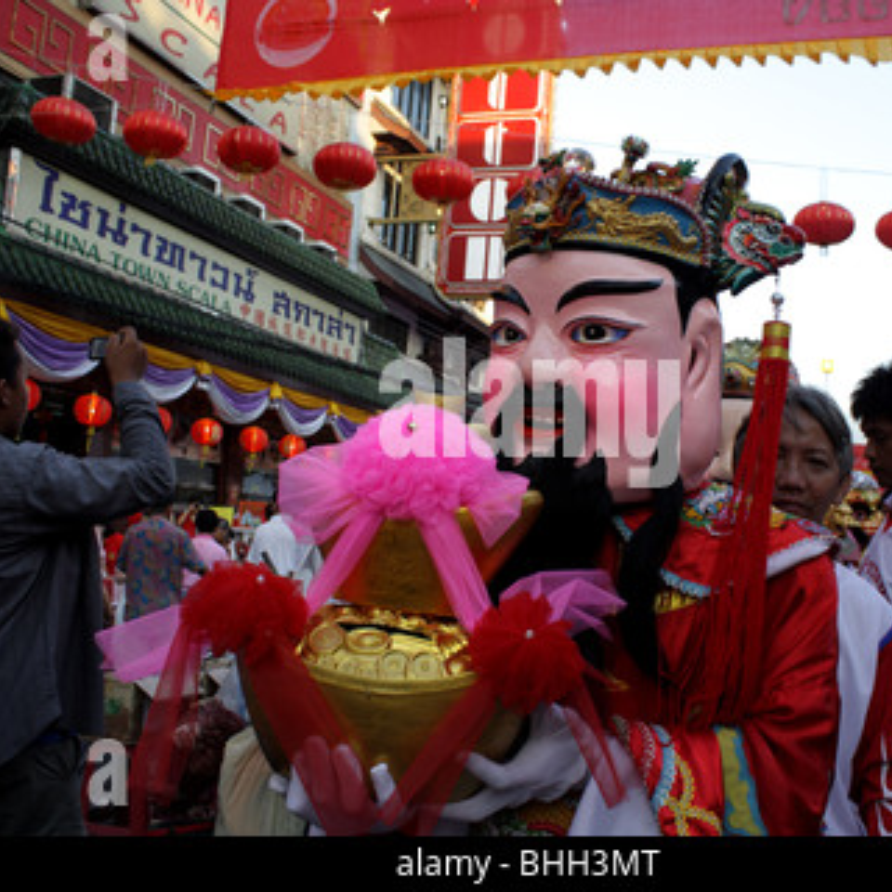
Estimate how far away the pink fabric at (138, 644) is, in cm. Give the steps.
Endpoints: (97, 643), (180, 616)
True size: about 15.2 cm
Apparent size = sqrt((180 - 97)^2 + (643 - 616)^2) = 87 px
Focal length: about 870 px
Depth = focal length * true size / apparent size = 870 * 15.2 / 87 = 152.0 cm
